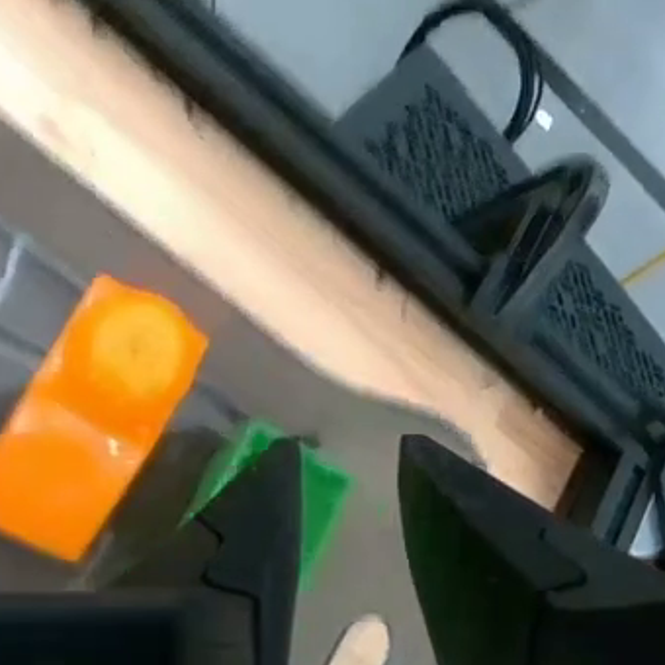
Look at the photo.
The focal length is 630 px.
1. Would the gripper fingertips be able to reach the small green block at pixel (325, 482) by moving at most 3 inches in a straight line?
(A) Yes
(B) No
A
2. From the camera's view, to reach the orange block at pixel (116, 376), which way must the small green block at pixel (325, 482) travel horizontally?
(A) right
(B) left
B
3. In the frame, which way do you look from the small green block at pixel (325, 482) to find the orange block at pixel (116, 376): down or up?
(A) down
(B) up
B
